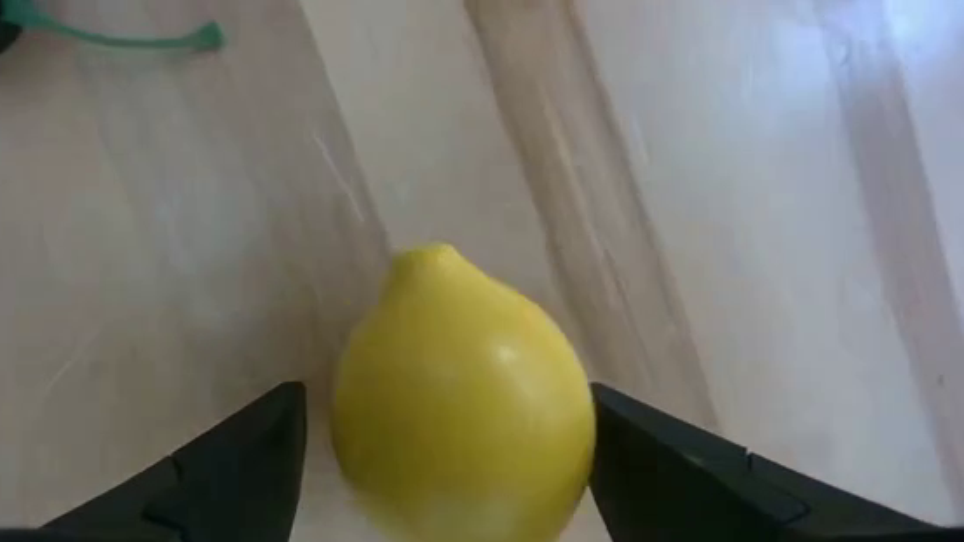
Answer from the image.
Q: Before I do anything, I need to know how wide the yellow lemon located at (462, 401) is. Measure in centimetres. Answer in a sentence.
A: Width-wise, the yellow lemon located at (462, 401) comes in at 4.4 centimetres.
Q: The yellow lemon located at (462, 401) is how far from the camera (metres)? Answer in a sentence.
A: The yellow lemon located at (462, 401) has a depth from the camera of 0.084 metres.
